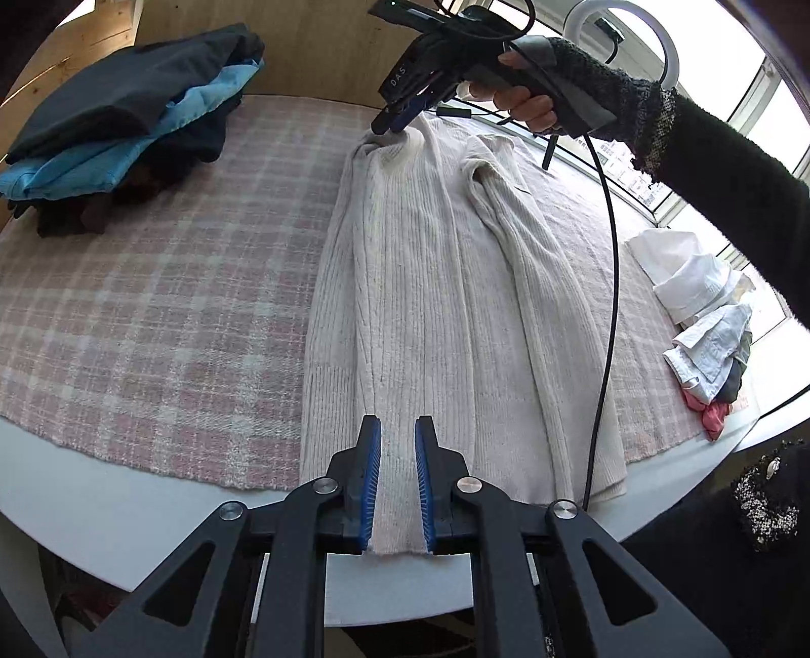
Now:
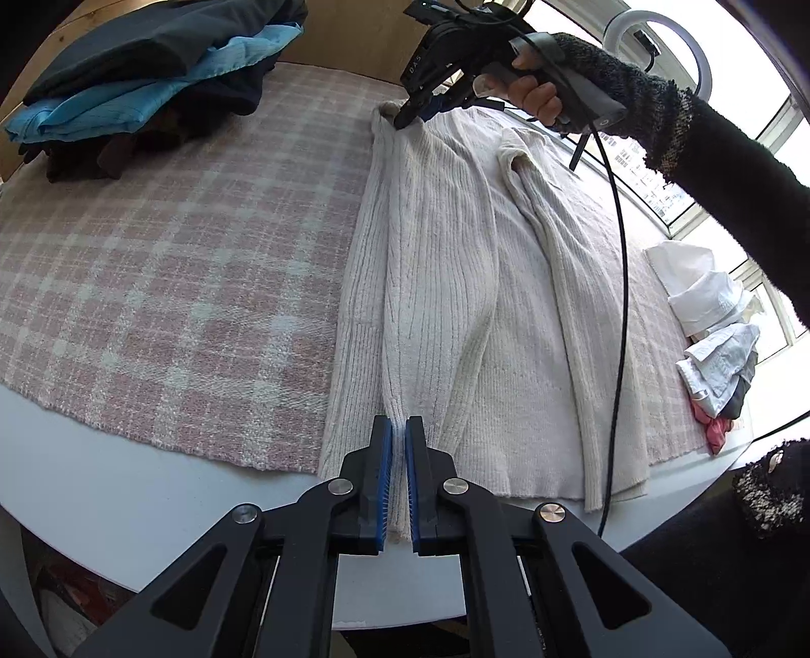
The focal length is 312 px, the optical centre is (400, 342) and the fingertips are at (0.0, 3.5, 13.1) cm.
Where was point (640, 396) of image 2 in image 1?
[613, 395]
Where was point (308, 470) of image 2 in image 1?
[282, 487]
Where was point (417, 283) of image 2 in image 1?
[385, 319]
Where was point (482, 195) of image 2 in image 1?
[444, 216]
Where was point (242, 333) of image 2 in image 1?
[218, 372]
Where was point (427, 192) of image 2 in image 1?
[389, 222]
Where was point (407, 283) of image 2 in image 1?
[375, 320]
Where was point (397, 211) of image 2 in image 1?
[362, 244]
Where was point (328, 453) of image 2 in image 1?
[304, 470]
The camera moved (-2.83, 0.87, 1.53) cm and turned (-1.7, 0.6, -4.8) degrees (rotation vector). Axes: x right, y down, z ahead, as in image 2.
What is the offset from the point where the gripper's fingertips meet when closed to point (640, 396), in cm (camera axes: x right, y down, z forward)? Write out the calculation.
In image 1: (613, 395)
Lens distortion: too large to triangulate
Estimated depth ≈ 19.3 cm
Right of the camera ≈ 19.2 cm
Down from the camera ≈ 4.3 cm
From the fingertips = (right, down, depth) - fingertips = (19.2, 4.3, 19.3) - (0.0, 3.5, 13.1) = (19.2, 0.8, 6.2) cm
Would closing now pinch that exact spot? no
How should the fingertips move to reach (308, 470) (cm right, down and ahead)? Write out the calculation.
In image 1: (282, 487)
Lens distortion: too large to triangulate
Estimated depth ≈ 12.7 cm
Right of the camera ≈ -4.1 cm
Down from the camera ≈ 5.7 cm
From the fingertips = (right, down, depth) - fingertips = (-4.1, 5.7, 12.7) - (0.0, 3.5, 13.1) = (-4.1, 2.2, -0.4) cm
Would closing now pinch that exact spot? no
